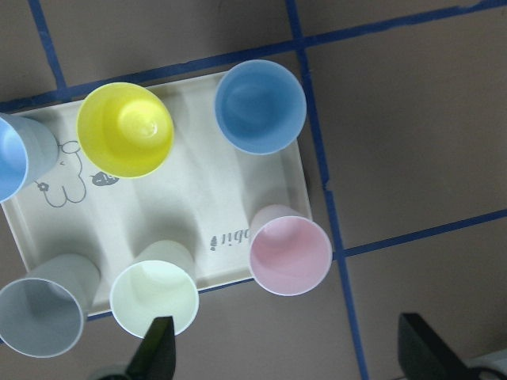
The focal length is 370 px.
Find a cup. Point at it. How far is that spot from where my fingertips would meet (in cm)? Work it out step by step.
Where the fingertips would meet: at (284, 323), depth ~ 16.0 cm
Cup: at (259, 96), depth ~ 36.4 cm
Forward = object depth - fingertip depth = 36.4 - 16.0 = 20.4 cm
Right of the fingertips ~ -0.9 cm
Down from the fingertips ~ -15.1 cm
Total distance = sqrt(forward**2 + right**2 + down**2) = sqrt(20.4**2 + (-0.9)**2 + (-15.1)**2) = 25.4 cm
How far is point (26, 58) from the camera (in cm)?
35.1
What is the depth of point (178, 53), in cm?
36.4
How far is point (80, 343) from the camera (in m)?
0.420
